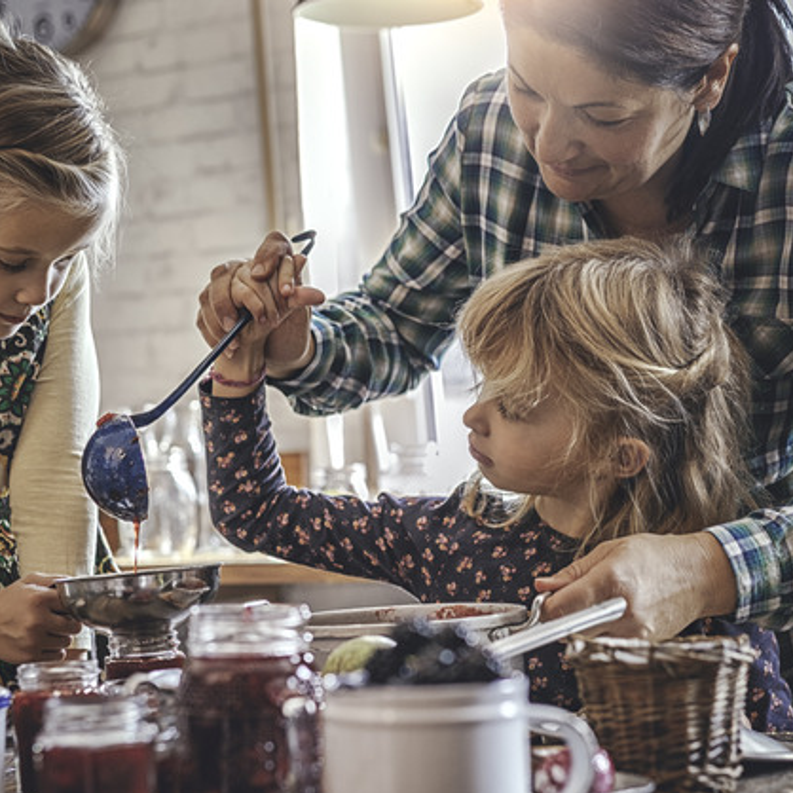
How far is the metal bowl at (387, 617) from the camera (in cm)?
132.6
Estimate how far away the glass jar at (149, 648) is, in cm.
138.8
